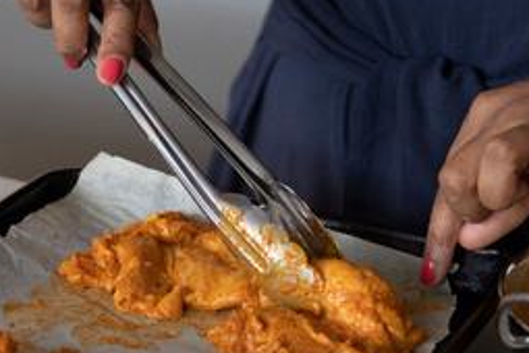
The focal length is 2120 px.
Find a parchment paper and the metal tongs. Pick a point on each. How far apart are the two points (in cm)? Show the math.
Parchment paper: at (65, 337), depth ~ 101.2 cm
Metal tongs: at (239, 223), depth ~ 103.5 cm
Difference in the image plane ~ 10.0 cm
Depth difference = 103.5 - 101.2 = 2.3 cm
Distance = sqrt(difference in the image plane**2 + depth difference**2) = sqrt(10.0**2 + 2.3**2) = 10.3 cm
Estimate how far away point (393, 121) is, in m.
1.179
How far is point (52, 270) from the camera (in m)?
1.070
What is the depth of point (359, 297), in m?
0.996
